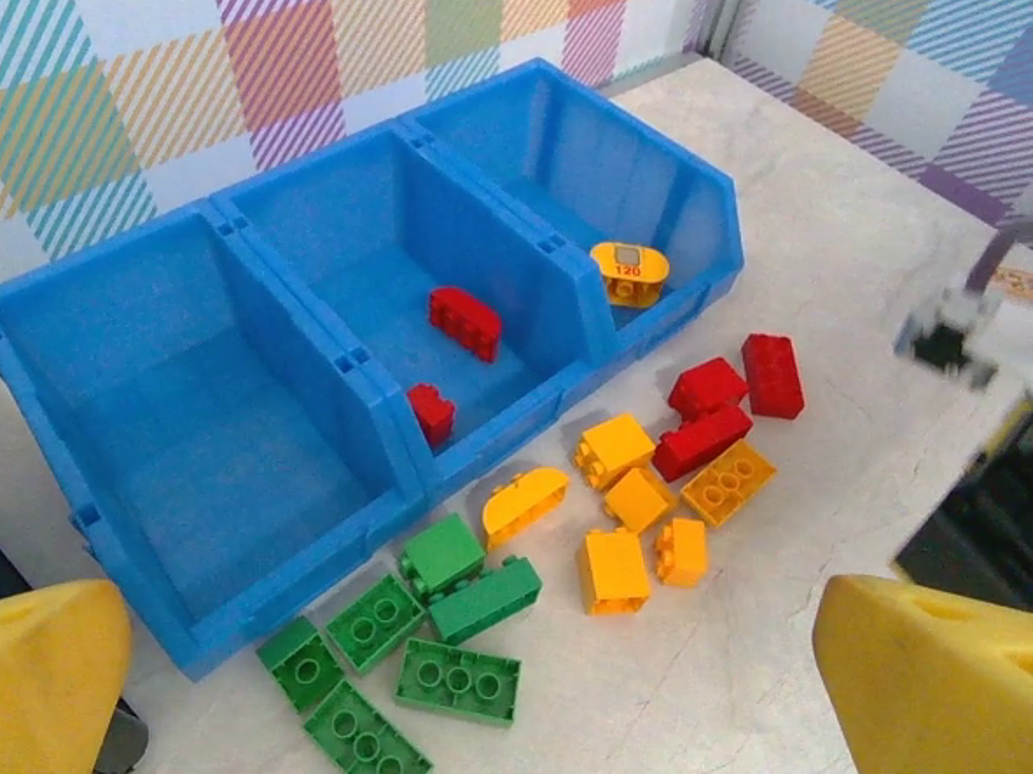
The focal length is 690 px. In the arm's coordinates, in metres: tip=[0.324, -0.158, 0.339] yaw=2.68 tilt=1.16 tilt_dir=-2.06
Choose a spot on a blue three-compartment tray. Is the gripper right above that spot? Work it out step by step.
Blue three-compartment tray: at (212, 367)
Going straight down, the gripper lands: below the picture
Error right in the picture ≈ -0.170 m
Error up in the picture ≈ 0.285 m
Picture right, in the arm's axes = (cos(yaw), sin(yaw)) = (cos(2.68), sin(2.68)) = (-0.895, 0.445)
Picture up, in the arm's axes = (-sin(yaw), cos(yaw)) = (-0.445, -0.895)
Move = error right × picture right + error up × picture up = -0.170 × (-0.895, 0.445) + 0.285 × (-0.445, -0.895) = (0.025, -0.331) m
New position = tip + move = (0.324, -0.158) + (0.025, -0.331) = (0.349, -0.489) m
Distance to move = √(0.025² + (-0.331)²) = 0.332 m
Lined up (within 0.02 m)? 0.332 ≥ 0.02, so no
